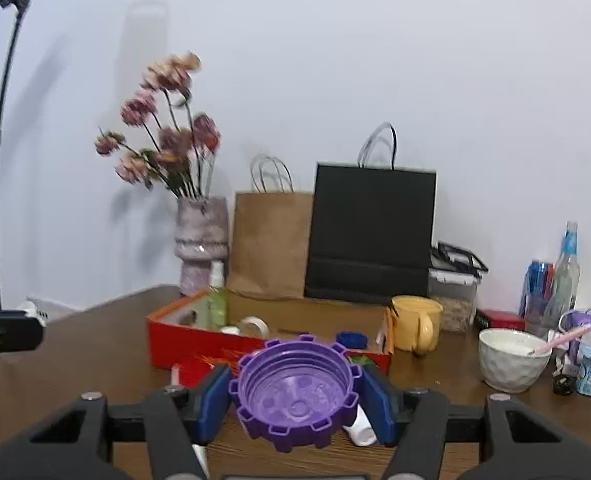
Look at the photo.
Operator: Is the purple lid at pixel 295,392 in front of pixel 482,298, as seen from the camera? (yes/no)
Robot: yes
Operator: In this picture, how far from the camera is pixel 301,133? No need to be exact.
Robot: around 908 millimetres
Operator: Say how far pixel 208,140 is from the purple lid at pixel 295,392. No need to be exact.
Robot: around 727 millimetres
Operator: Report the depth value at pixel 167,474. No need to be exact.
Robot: around 55 millimetres
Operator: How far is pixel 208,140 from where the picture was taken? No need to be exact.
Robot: around 779 millimetres
